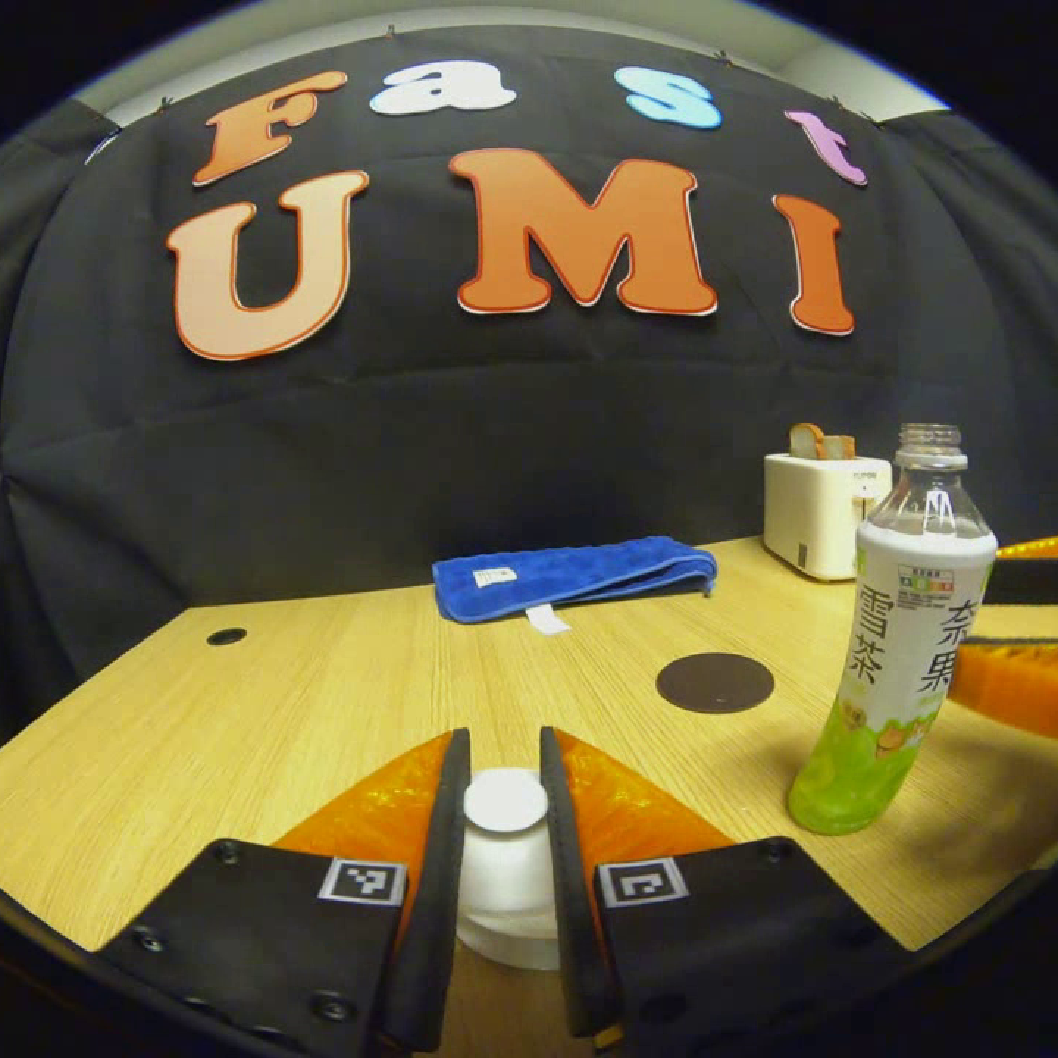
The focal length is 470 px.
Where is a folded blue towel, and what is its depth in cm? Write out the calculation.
Pixel: (572, 576)
Endpoints: (435, 594), (712, 558)
Apparent size = sqrt((712 - 435)^2 + (594 - 558)^2) = 279 px
Real size ≈ 35.6 cm
Distance from the camera = focal length * real size / apparent size = 470 * 35.6 / 279 = 60.0 cm
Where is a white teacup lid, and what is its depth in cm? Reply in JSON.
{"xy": [506, 805], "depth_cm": 10.3}
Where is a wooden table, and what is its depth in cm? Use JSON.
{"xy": [263, 735], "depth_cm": 31.5}
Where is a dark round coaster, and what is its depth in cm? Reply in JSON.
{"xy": [716, 684], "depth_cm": 34.3}
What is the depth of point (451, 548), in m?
0.666
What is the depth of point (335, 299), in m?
0.519
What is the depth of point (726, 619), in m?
0.462
